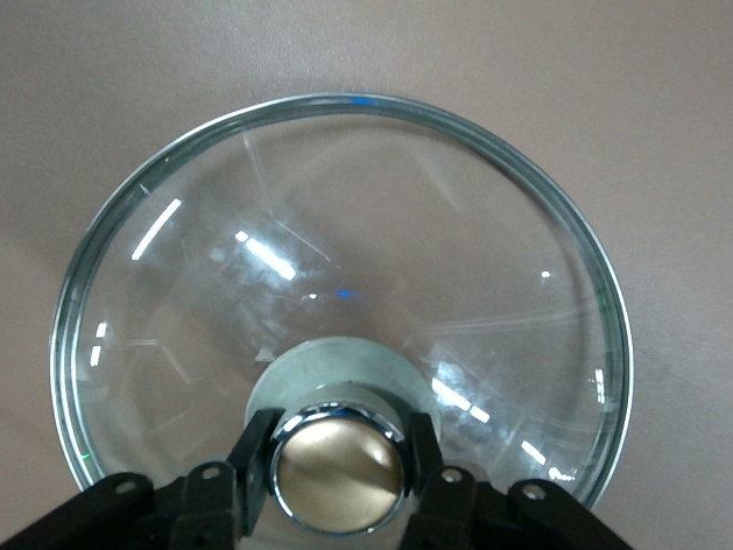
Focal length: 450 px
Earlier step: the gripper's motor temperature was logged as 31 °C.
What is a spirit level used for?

A spirit level is used to check whether a surface is perfectly horizontal or vertical.

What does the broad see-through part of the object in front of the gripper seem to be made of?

Clear glass

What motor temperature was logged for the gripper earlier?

The gripper's motor temperature was logged as 31 °C.

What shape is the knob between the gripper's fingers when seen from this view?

The knob looks round.

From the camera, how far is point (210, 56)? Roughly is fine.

around 19 cm

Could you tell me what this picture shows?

A black gripper is at the knob of a clear glass lid, which has a shiny rim and sits in front of a plain beige-grey surface.

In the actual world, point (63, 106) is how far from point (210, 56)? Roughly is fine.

around 7 cm

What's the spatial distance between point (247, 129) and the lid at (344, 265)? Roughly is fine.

around 7 cm

